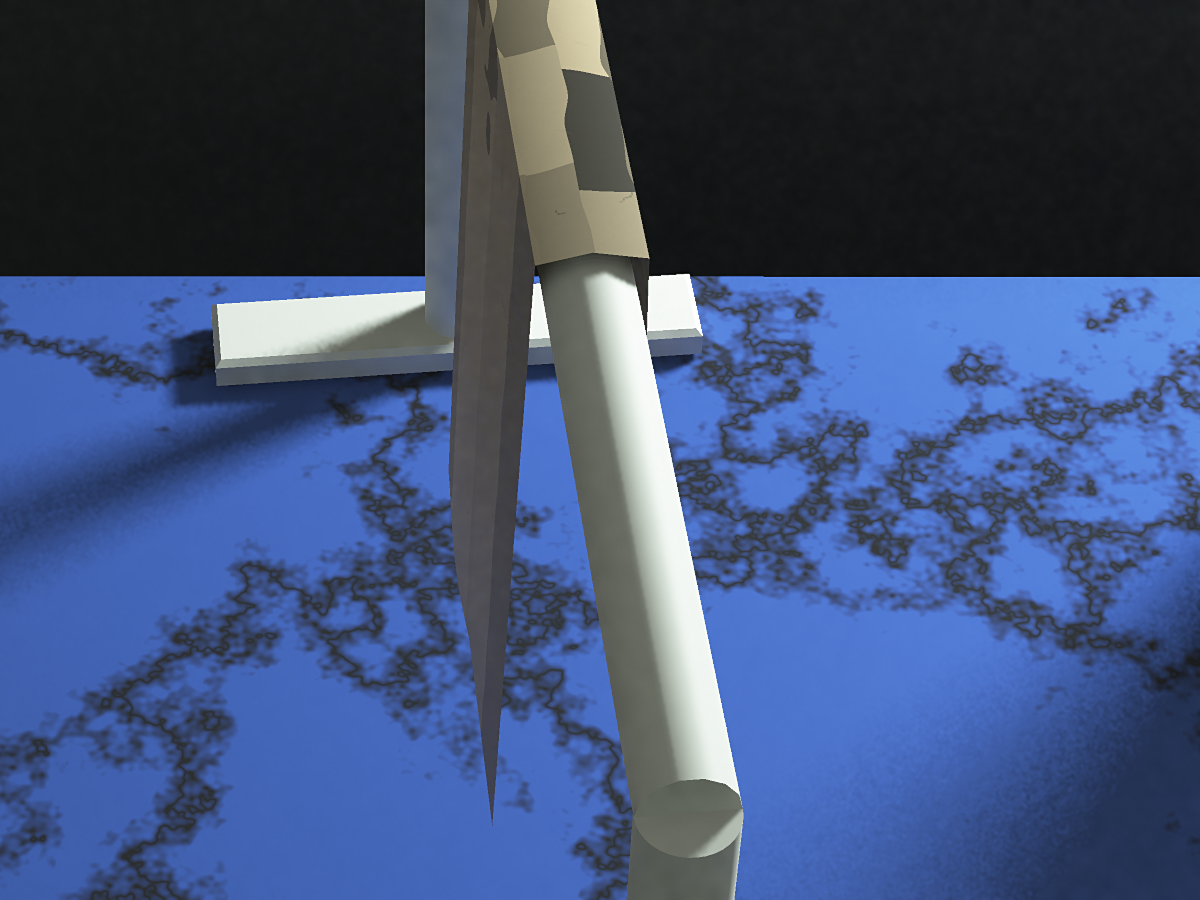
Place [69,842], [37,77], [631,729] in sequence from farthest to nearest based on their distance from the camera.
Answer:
[37,77], [69,842], [631,729]

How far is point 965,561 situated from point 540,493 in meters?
0.136

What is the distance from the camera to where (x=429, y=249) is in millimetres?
1065

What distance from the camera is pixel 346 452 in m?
1.066

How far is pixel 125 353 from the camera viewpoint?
1.093m

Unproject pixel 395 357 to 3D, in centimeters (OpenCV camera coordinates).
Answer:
(-6.7, -3.0, 108.3)

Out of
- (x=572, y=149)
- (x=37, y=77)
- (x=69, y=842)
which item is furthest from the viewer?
(x=37, y=77)

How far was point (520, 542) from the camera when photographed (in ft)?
3.417

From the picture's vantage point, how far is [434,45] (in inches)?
39.44

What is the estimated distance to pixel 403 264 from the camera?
1.347 m

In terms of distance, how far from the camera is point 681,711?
0.629 m

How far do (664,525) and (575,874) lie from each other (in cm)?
30.9

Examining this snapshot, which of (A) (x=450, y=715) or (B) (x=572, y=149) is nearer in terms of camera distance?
(B) (x=572, y=149)

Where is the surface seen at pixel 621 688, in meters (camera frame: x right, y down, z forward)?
(0.004, 0.046, 0.639)

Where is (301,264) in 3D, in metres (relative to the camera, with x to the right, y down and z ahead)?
(-0.121, -0.075, 1.344)

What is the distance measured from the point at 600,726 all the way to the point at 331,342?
0.568ft

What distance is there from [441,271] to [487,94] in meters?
0.283

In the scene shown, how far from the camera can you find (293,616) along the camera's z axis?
1017 millimetres

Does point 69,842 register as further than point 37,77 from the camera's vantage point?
No

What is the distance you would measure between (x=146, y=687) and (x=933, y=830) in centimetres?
23.8

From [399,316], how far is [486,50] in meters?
0.315

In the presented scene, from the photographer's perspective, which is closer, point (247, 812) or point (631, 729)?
point (631, 729)

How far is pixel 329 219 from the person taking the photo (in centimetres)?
132.7
